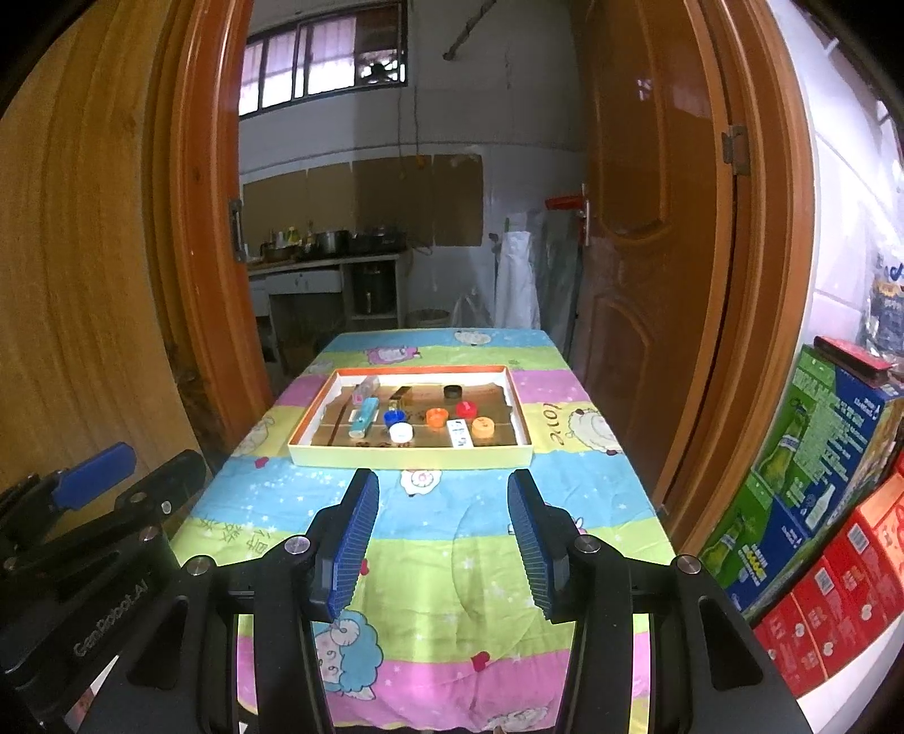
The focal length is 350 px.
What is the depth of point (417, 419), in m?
0.499
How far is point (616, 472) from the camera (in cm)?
38.6
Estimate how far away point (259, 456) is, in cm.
42.5
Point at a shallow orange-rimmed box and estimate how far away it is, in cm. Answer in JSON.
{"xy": [469, 375], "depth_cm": 59.8}
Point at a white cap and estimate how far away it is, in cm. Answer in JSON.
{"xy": [400, 432], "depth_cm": 46.1}
